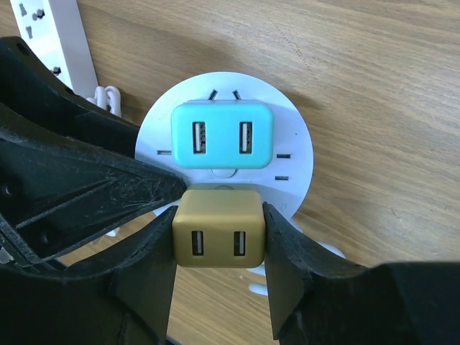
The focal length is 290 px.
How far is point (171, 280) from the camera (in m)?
0.12
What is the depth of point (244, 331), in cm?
29.8
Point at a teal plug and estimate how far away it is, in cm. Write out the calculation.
Position in the image: (216, 134)
Opposite edges: (172, 134), (272, 134)
Apparent span = 272 - 172 = 100 px
Physical span ≈ 4.4 cm
Depth = focal length × physical span / apparent span = 290 × 4.4 / 100 = 12.8 cm
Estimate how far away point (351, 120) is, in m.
0.20
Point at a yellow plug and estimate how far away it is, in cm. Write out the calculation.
Position in the image: (218, 223)
Opposite edges: (172, 226), (264, 226)
Apparent span = 264 - 172 = 92 px
Physical span ≈ 3.9 cm
Depth = focal length × physical span / apparent span = 290 × 3.9 / 92 = 12.3 cm
